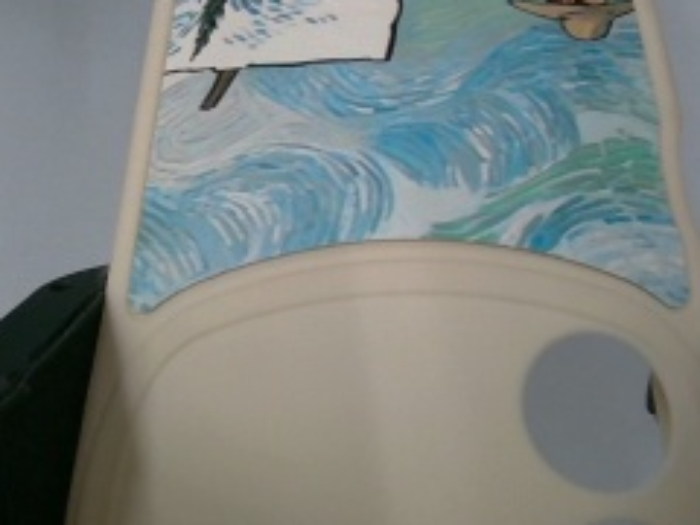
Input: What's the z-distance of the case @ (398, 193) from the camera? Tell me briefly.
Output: The z-distance from the camera to the case @ (398, 193) is 74mm.
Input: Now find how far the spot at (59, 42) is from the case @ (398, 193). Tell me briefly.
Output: The case @ (398, 193) and the spot at (59, 42) are 229mm apart.
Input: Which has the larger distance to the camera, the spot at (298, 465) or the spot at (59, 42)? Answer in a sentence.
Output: Comparing how far the spot at (298, 465) and the spot at (59, 42) are from the camera, the farther is the spot at (59, 42).
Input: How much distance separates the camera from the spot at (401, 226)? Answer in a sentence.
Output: The camera sees the spot at (401, 226) at a depth of 72mm.
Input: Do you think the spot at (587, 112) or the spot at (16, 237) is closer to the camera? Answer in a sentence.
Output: Looking at the spot at (587, 112) and the spot at (16, 237), the camera sits closer to the spot at (587, 112).
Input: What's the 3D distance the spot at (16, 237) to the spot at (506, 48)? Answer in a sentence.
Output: The vector from the spot at (16, 237) to the spot at (506, 48) has a length of 196mm.
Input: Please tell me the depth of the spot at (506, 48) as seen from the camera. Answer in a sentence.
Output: The range from the camera to the spot at (506, 48) is 81mm.
